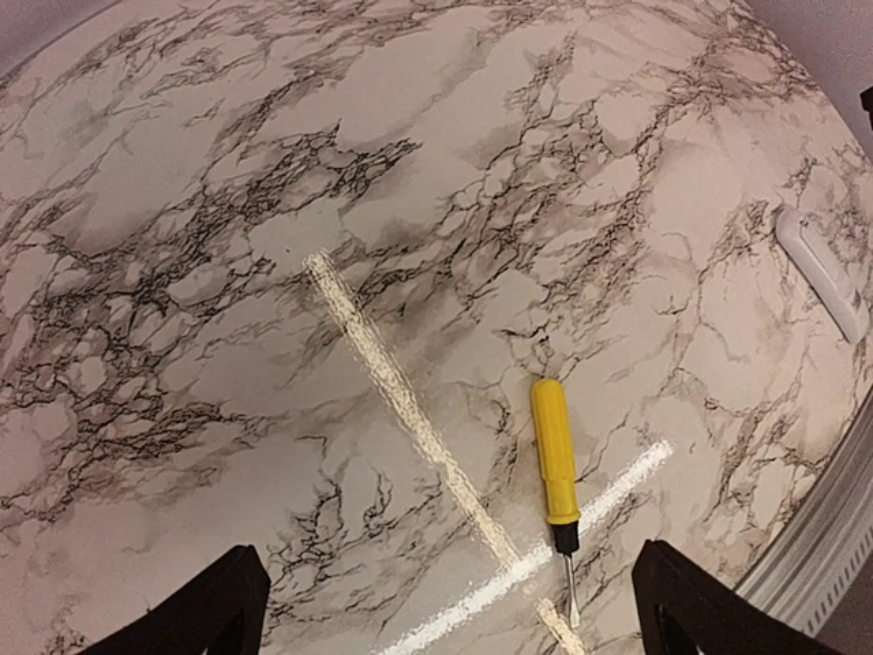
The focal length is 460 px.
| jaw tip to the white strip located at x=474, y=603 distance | 170 mm |
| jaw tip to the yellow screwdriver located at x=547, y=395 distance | 166 mm |
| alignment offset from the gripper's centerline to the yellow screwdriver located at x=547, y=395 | 55 mm right, 43 mm down |
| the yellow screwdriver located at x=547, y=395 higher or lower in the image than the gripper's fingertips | higher |
